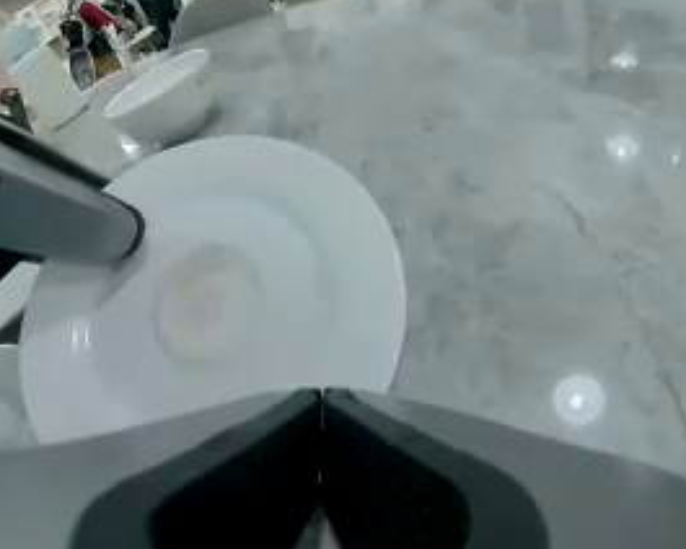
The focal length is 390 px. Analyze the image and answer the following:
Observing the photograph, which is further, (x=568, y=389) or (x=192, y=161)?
(x=192, y=161)

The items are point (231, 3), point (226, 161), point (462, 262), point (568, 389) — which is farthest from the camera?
point (231, 3)

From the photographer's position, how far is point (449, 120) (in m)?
0.19

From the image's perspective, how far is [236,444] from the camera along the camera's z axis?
0.08 metres

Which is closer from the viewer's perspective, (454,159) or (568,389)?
(568,389)

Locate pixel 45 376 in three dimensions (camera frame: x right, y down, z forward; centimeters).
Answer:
(-12.4, 4.8, 14.1)

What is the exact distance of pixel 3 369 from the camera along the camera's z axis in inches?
6.93

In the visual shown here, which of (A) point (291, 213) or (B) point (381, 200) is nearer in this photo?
(A) point (291, 213)

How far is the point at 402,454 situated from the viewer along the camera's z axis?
80mm

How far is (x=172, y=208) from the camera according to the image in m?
0.16

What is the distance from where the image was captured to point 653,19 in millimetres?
186

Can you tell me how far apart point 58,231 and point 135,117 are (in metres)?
0.17

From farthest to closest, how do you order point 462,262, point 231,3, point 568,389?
point 231,3 > point 462,262 > point 568,389

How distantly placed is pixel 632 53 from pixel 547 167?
0.12 metres

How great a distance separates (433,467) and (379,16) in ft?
1.27

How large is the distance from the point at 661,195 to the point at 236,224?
0.553 ft

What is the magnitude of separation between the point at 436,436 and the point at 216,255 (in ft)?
0.36

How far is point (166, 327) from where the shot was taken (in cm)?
15.4

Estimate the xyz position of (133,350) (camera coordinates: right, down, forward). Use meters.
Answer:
(-0.086, 0.034, 0.152)

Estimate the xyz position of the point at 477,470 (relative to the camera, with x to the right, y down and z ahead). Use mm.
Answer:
(25, 38, 71)

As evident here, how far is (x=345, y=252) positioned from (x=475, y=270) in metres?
0.05

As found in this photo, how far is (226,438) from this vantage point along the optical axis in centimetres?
8.6

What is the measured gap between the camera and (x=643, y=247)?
0.385ft
